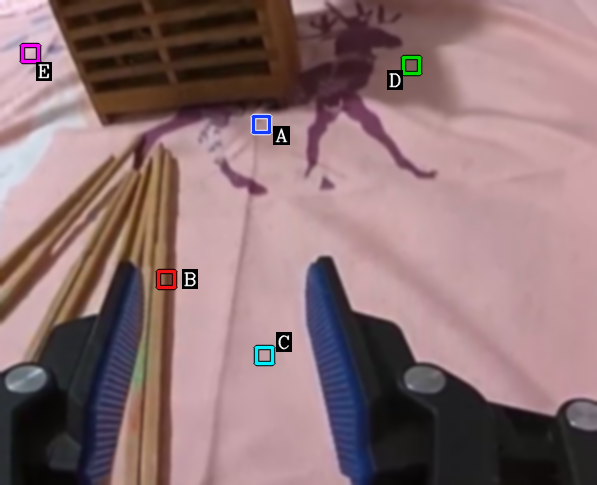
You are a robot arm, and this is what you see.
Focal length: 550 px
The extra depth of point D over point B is eight centimetres.
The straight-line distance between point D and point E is forty centimetres.
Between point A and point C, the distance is sixteen centimetres.
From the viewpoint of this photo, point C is twenty-one centimetres away.
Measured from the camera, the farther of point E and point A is point E.
